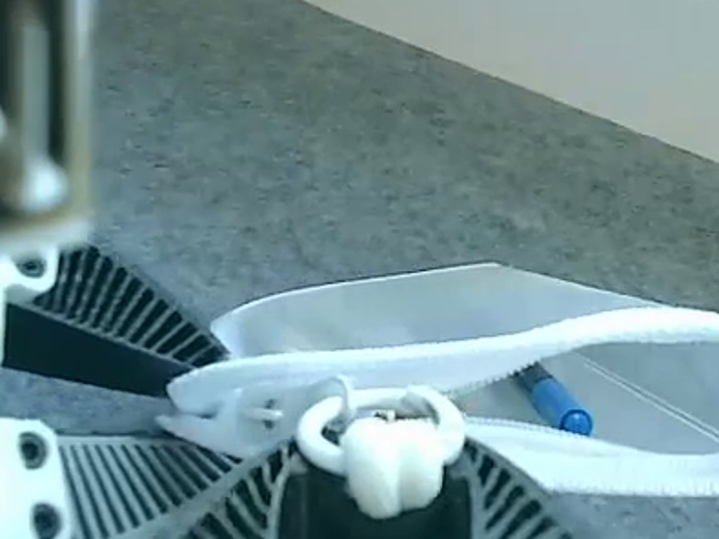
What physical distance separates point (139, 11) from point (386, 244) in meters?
0.258

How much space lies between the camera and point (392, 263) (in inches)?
15.20

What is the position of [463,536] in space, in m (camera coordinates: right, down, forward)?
(0.014, 0.036, 0.109)

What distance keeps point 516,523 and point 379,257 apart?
0.953 ft

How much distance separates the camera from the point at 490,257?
39.4 cm

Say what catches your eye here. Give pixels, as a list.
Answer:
- blue pen (557, 399)

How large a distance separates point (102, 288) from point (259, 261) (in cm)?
20.2

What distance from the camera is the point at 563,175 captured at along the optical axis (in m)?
0.453

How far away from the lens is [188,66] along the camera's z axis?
0.498 m

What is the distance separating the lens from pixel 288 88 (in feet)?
1.611

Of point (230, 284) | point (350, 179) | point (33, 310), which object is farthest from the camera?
point (350, 179)

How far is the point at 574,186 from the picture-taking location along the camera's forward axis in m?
0.445

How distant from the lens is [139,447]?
0.562 feet

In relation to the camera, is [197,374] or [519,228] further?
[519,228]

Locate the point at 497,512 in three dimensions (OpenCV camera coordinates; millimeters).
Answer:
(18, 31, 102)

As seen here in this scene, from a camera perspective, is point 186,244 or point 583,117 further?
point 583,117

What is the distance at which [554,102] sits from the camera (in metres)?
0.508

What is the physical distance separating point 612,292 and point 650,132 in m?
0.172
